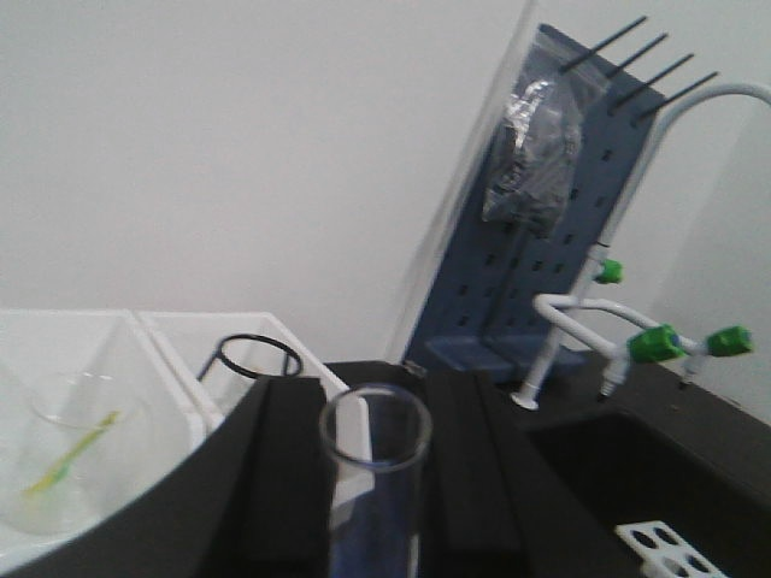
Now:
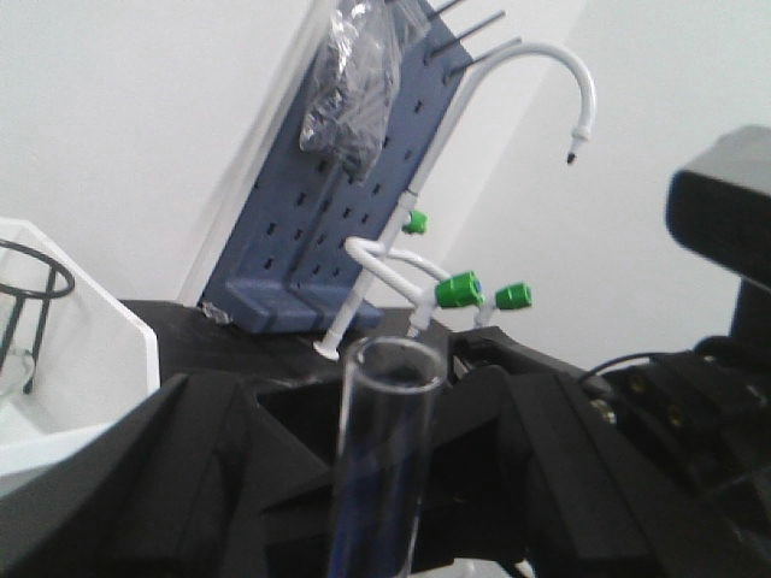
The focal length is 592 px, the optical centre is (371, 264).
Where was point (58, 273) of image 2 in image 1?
[290, 358]
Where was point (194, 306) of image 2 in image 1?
[399, 364]
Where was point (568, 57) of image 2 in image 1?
[766, 93]
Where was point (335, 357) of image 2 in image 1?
[533, 406]
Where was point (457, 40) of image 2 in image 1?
[646, 85]
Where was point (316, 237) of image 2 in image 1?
[507, 293]
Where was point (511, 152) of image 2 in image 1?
[727, 179]
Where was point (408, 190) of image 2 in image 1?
[598, 243]
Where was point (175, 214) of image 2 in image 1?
[379, 286]
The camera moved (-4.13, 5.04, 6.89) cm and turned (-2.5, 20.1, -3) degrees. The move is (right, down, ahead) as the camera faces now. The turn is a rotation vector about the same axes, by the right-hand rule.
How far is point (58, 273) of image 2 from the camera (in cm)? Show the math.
In image 1: (290, 358)
Lens distortion: small
Corrected for the turn = (290, 358) rotated by (2.5, -20.1, 3) degrees = (54, 330)
Disparity in y = 330 − 273 = 57 px
Pixels from centre = 330 − 264 = 66 px
Depth = (focal length × move down − pixels from centre × move ahead) / disparity = (592 × 5.04 − 66 × 6.89) / 57 = (2983.68 − 454.74) / 57 = 2528.94 / 57 = 44.4 cm
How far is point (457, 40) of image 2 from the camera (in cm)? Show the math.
In image 1: (646, 85)
Lens distortion: small
Corrected for the turn = (646, 85) rotated by (2.5, -20.1, 3) degrees = (431, 83)
Disparity in y = 83 − 40 = 43 px
Pixels from centre = 83 − 264 = -181 px
Depth = (focal length × move down − pixels from centre × move ahead) / disparity = (592 × 5.04 − (-181) × 6.89) / 43 = (2983.68 − (-1247.09)) / 43 = 4230.77 / 43 = 98.4 cm
